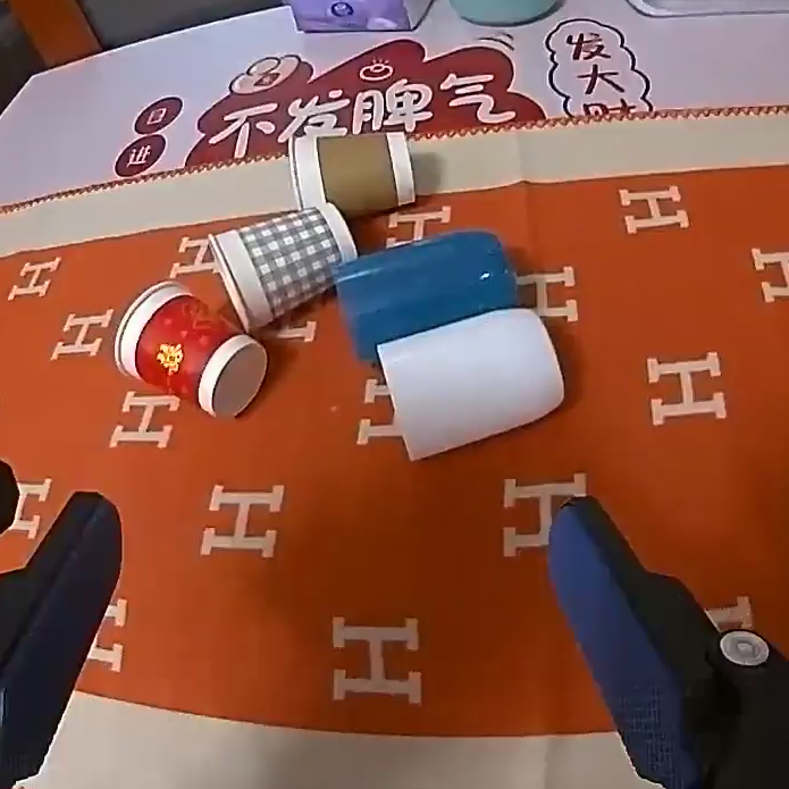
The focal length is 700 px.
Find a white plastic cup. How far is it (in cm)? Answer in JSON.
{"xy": [469, 379], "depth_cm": 36.3}
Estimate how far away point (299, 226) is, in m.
0.458
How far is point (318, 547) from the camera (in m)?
0.383
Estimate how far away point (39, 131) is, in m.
0.797
